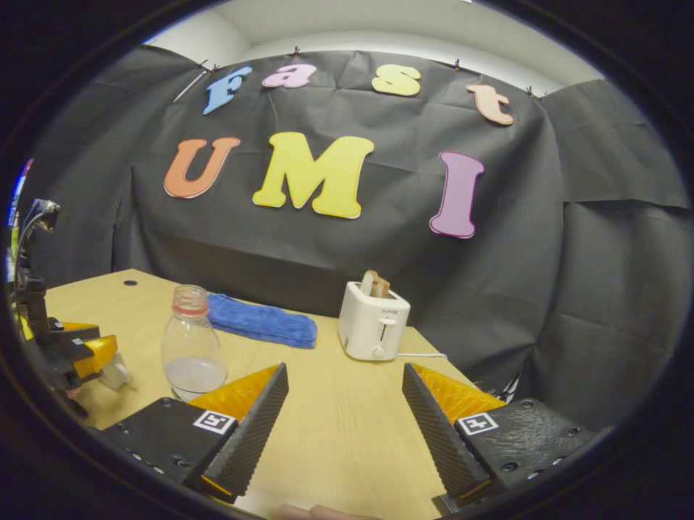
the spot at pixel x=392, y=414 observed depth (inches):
11.7
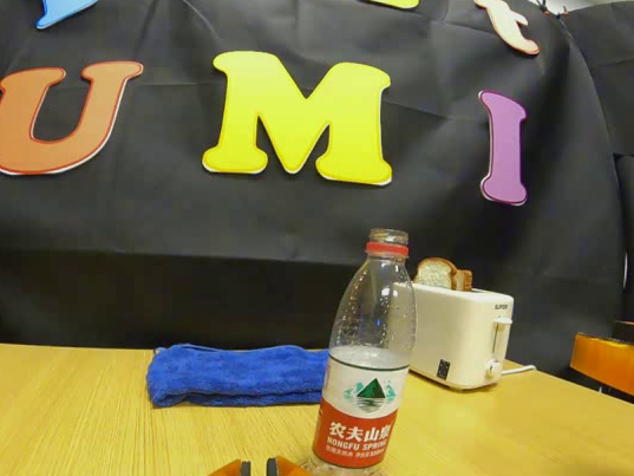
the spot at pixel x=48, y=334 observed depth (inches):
20.0
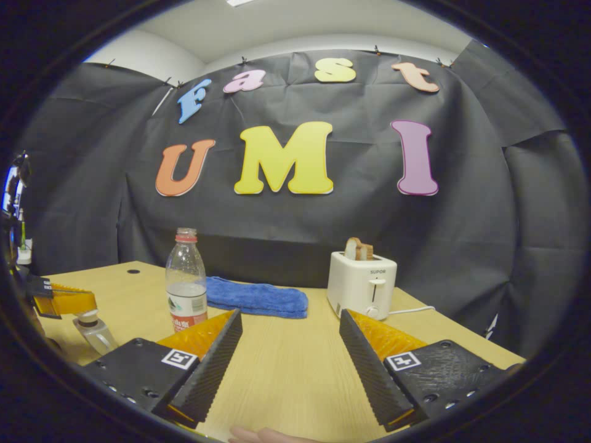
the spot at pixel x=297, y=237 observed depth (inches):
25.4
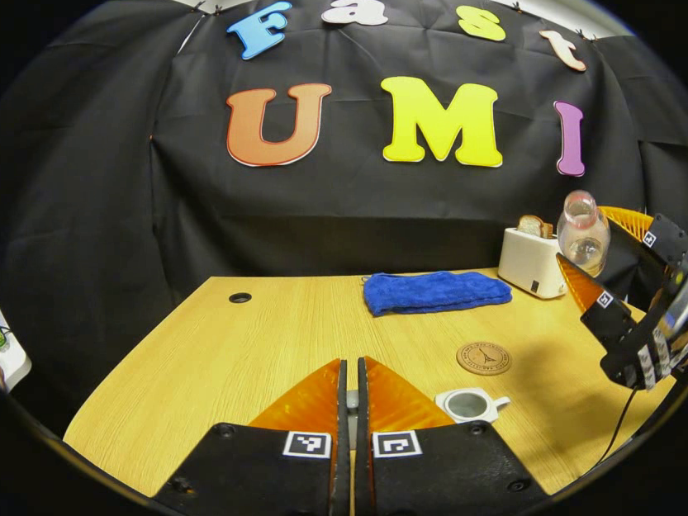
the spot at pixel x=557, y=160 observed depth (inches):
22.3
